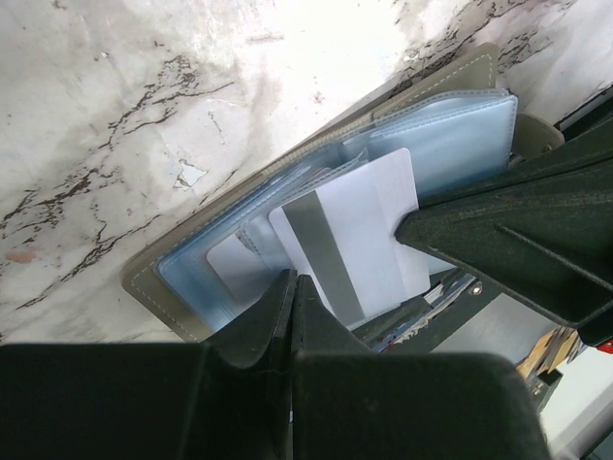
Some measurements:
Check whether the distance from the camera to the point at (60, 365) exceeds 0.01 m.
Yes.

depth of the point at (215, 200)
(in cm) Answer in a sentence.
The distance between the lens and the point at (215, 200) is 13 cm.

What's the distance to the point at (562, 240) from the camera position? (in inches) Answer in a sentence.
Seen from the camera, the point at (562, 240) lies at a depth of 5 in.

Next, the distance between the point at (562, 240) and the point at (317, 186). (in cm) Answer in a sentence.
A straight line from the point at (562, 240) to the point at (317, 186) would be 9 cm long.

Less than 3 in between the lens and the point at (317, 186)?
No.

